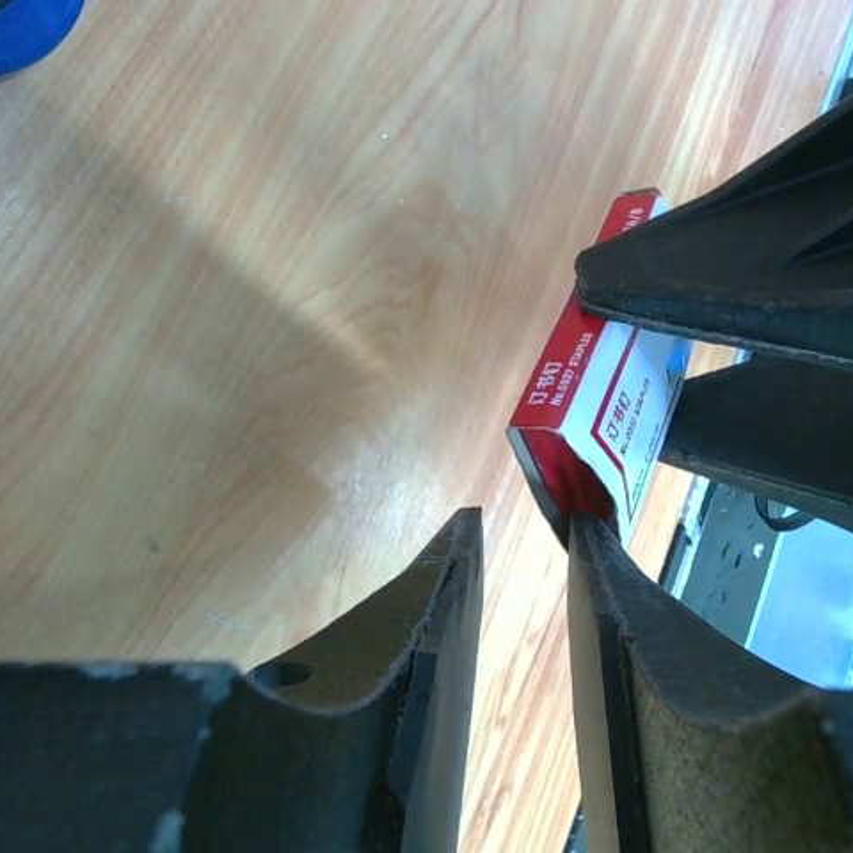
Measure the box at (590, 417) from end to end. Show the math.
True span ≈ 4.0 cm
Opposite edges: (554, 530), (621, 324)
Span in the image = √((621 − 554)² + (530 − 324)²) = 217 px
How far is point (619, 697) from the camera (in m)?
0.075
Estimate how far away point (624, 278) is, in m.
0.137
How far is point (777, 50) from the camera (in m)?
0.298
